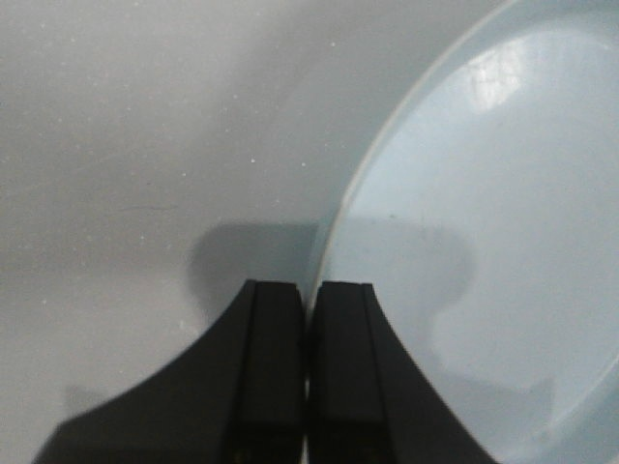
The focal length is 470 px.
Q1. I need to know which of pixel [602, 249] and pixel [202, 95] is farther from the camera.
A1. Pixel [602, 249].

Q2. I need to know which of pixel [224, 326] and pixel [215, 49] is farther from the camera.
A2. Pixel [215, 49].

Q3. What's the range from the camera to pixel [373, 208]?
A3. 13.8 centimeters.

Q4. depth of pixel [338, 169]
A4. 14.3 centimeters.

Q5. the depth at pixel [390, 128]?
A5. 13.5 centimeters.

